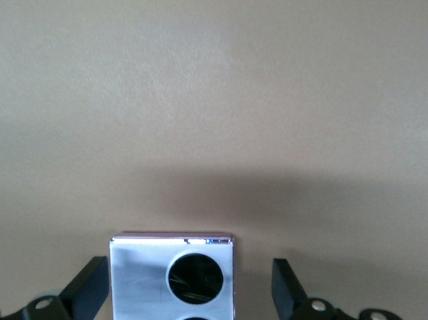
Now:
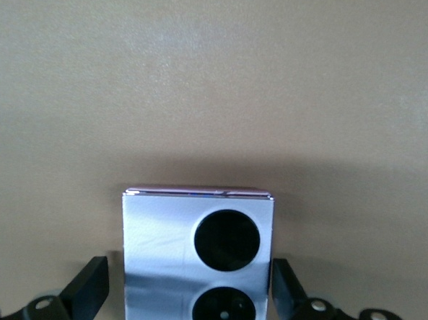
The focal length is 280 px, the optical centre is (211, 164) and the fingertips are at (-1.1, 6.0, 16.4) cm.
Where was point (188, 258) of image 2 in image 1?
[164, 294]
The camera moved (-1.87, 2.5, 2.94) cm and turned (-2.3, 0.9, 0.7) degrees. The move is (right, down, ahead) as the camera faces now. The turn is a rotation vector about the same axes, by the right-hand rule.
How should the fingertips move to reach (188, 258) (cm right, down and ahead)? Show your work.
Same point in image 1: (164, 294)
Lens distortion: small
With the camera's turn undone = (164, 294) rotated by (2.3, -0.9, -0.7) degrees = (162, 281)
Disparity in x = 162 − 188 = -26 px
Pixels from centre = 162 − 211 = -49 px
Depth = (focal length × move right − pixels from centre × move ahead) / disparity = (280 × (-1.87) − (-49) × 2.94) / (-26) = (-523.6 − (-144.06)) / (-26) = -379.54 / (-26) = 14.6 cm
Right of the camera = (x − centre x) × depth / focal length = (188 − 211) × 14.6 / 280 = -1.2 cm
Down from the camera = (y − centre y) × depth / focal length = (258 − 164) × 14.6 / 280 = 4.9 cm
Offset = (right, down, depth) − fingertips = (-1.2, 4.9, 14.6) − (-1.1, 6.0, 16.4) = (-0.1, -1.1, -1.8) cm
If I closed now, would that point be between the fingertips? maybe
